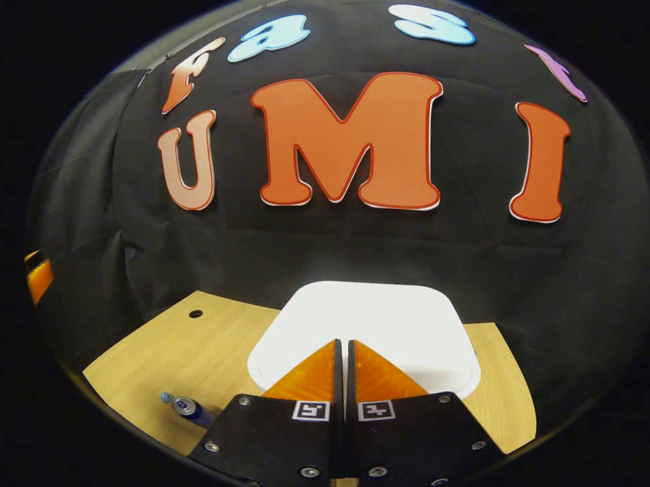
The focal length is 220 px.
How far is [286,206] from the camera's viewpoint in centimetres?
44.5

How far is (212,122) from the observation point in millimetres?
385

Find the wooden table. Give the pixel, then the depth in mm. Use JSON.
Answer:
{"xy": [177, 358], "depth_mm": 398}

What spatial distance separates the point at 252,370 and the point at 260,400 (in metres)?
0.101

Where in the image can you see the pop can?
[187,407]

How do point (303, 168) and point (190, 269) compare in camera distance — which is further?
point (190, 269)

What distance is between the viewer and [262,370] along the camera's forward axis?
5.70 inches

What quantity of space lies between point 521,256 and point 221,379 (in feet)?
2.405

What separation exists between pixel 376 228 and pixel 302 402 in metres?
0.372

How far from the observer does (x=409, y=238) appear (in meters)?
0.390

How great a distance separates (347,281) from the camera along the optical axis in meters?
0.488

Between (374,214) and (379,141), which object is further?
(374,214)

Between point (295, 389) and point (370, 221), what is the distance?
1.179 ft

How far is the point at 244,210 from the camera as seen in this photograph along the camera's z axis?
48.3 cm

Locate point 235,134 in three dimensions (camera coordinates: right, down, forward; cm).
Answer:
(-20.1, -27.1, 39.2)

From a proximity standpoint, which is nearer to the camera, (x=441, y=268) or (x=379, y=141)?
(x=379, y=141)

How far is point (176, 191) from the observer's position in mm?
527

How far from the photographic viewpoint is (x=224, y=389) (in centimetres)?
33.2

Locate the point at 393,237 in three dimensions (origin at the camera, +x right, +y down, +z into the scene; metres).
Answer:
(0.132, -0.013, 0.400)
